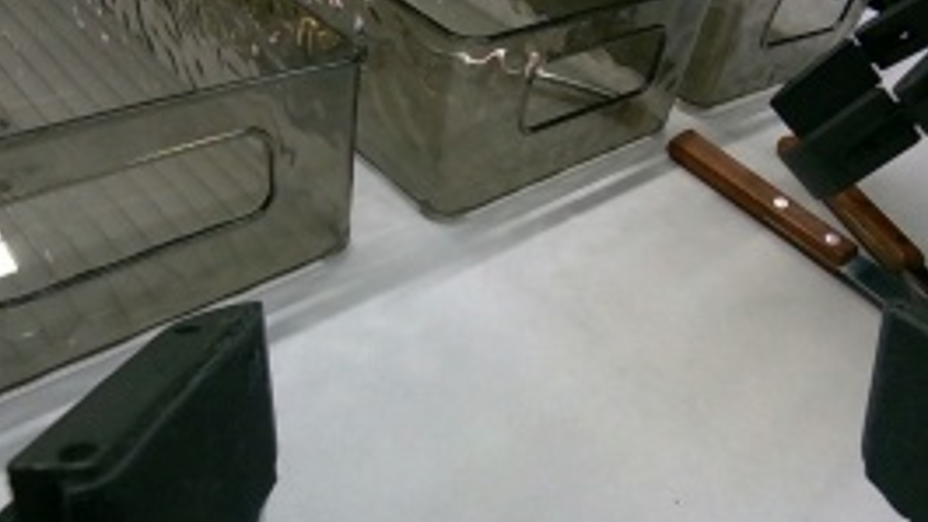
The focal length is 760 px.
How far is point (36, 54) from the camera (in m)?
0.33
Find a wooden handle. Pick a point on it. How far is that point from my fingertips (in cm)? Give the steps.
Where the fingertips would meet: at (575, 338), depth: about 11.4 cm
Wooden handle: at (695, 152), depth: about 35.1 cm
Forward = object depth - fingertip depth = 35.1 - 11.4 = 23.7 cm
Right of the fingertips: about 7.5 cm
Down from the fingertips: about -7.0 cm
Total distance = sqrt(forward^2 + right^2 + down^2) = sqrt(23.7^2 + 7.5^2 + (-7.0)^2) = 25.8 cm
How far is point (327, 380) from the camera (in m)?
0.23
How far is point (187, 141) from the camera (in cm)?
19.8
